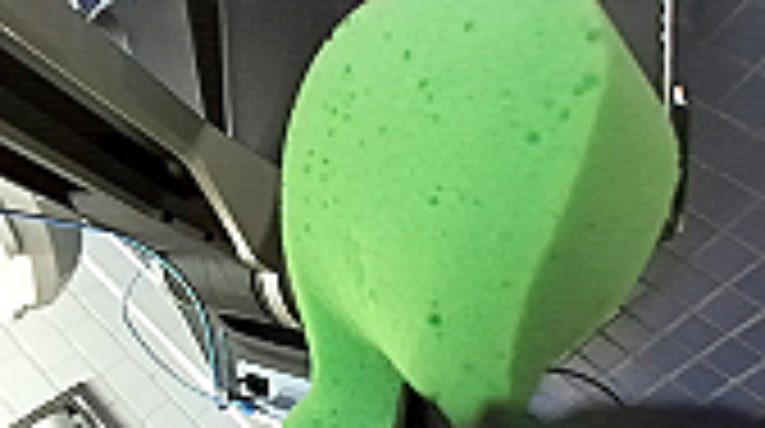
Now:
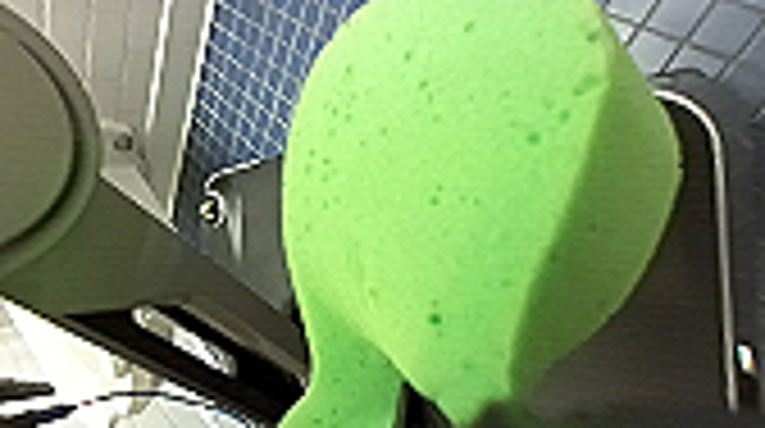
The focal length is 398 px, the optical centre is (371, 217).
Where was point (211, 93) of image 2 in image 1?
out of view
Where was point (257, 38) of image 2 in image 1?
out of view
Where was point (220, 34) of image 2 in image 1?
out of view
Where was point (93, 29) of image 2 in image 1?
out of view
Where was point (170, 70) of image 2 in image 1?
out of view
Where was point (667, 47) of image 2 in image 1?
out of view
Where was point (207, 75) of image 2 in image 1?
out of view
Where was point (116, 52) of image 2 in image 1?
out of view
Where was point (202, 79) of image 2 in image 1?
out of view
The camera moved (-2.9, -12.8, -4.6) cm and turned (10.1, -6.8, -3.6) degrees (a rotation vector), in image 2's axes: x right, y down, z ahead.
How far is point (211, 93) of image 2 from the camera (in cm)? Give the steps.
Match in image 1: out of view, so can't triangulate
Estimated depth: about 106.3 cm
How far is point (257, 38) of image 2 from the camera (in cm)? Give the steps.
Match in image 1: out of view, so can't triangulate
Estimated depth: about 92.2 cm
